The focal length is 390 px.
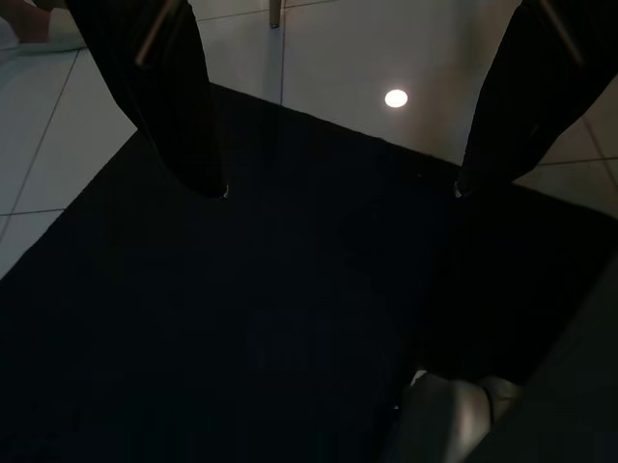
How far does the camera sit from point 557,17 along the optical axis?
2.80 inches

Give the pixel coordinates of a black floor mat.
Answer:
(241, 318)

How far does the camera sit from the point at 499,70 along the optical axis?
3.59 inches

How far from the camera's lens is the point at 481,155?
0.331 ft

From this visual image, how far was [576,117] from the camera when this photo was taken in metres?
0.078

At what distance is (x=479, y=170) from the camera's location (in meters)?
0.102

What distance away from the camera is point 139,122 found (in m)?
0.078

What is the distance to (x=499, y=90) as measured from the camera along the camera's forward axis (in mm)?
91
